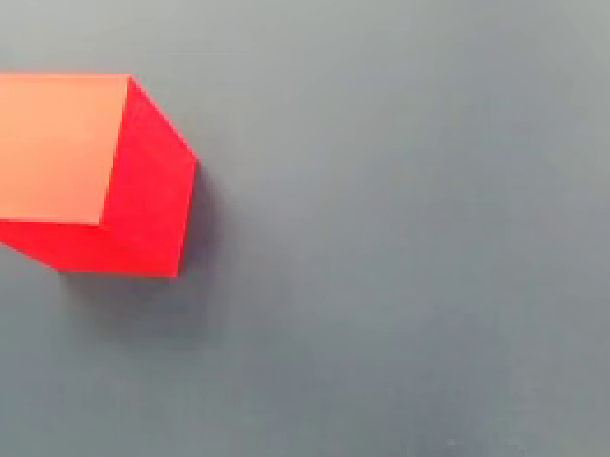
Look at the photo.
(1) Which has the lower depth value, the spot at pixel x=183, y=42 or the spot at pixel x=289, y=215?
Solution: It looks like the spot at pixel x=289, y=215 is nearer.
(2) How far does the camera sit from the spot at pixel x=456, y=402?
Solution: Depth: 130 millimeters.
(3) When you look at this photo, can you tell me which of the two, the spot at pixel x=430, y=33 or the spot at pixel x=250, y=340, is positioned farther away from the camera that took it?
Solution: The spot at pixel x=430, y=33, by depth.
(4) In this picture, how far from the camera is the spot at pixel x=190, y=301?
Solution: 157 millimeters or so.
(5) Check whether the distance from the camera to the spot at pixel x=100, y=312 is below 100 millimeters. Reply YES or NO.
Solution: NO
